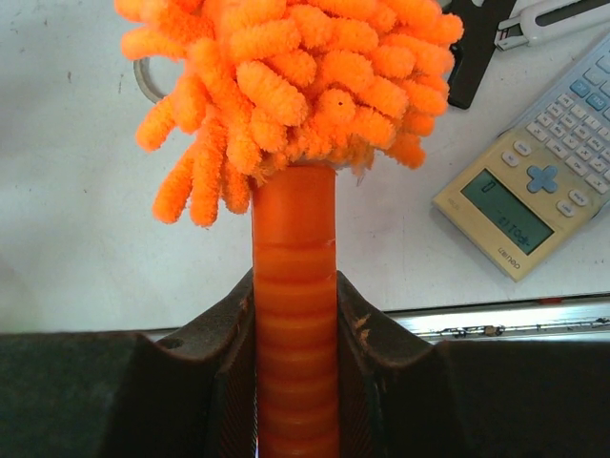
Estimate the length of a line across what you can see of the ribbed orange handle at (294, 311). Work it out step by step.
Physical size ~ 2.2 cm
Edges: (256, 312), (336, 311)
Size in pixels = sqrt((336 - 256)**2 + (312 - 311)**2) = 80 px
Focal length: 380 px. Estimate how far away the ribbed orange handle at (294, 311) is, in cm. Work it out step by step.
Distance from the camera = focal length * physical size / size in pixels = 380 * 2.2 / 80 = 10.5 cm
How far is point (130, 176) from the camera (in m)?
0.326
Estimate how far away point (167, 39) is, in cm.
9.2
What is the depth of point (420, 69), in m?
0.098
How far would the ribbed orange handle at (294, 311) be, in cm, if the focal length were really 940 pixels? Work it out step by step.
Distance from the camera = focal length * physical size / size in pixels = 940 * 2.2 / 80 = 25.9 cm
